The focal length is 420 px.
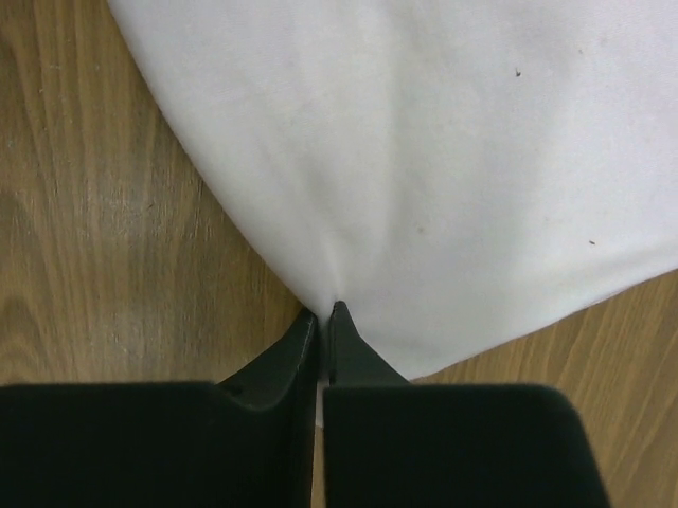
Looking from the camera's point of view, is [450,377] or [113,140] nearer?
[113,140]

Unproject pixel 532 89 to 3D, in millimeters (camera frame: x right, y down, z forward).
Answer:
(61, -54, 132)

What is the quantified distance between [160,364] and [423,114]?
125mm

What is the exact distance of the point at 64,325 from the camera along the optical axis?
140 mm

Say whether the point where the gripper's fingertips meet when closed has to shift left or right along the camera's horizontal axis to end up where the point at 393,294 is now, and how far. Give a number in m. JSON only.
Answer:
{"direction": "right", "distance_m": 0.025}

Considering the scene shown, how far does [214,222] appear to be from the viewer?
5.47 inches

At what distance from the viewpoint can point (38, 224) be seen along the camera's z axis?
0.131 m

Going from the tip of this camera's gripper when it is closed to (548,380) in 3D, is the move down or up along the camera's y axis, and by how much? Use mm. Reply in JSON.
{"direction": "down", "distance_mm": 34}

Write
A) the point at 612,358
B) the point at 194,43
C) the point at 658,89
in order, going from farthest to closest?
the point at 612,358, the point at 658,89, the point at 194,43

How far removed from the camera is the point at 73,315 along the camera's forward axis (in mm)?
140

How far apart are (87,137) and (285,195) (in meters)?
0.063

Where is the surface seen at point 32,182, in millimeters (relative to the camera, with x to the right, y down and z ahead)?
(-96, -23, 127)

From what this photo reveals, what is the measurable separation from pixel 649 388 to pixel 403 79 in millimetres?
178

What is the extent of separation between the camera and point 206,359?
0.151m

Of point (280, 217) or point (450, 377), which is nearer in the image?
point (280, 217)

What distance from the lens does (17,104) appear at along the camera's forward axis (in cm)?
12.1

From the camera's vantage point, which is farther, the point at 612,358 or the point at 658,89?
the point at 612,358

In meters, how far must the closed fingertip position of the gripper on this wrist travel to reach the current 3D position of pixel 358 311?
0.012

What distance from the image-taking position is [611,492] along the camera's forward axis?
0.202m

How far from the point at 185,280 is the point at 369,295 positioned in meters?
0.064

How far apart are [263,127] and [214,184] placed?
0.024 m

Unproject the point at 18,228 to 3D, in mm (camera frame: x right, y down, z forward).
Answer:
(-103, -9, 130)

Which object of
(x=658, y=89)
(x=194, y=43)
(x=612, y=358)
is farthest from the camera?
(x=612, y=358)

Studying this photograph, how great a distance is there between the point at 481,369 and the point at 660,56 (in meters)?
0.127

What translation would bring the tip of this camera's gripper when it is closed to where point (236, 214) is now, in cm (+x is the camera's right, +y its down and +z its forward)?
(-2.8, -3.3, -1.2)

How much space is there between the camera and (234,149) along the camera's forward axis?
0.128 metres

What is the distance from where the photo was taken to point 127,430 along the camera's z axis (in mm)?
32
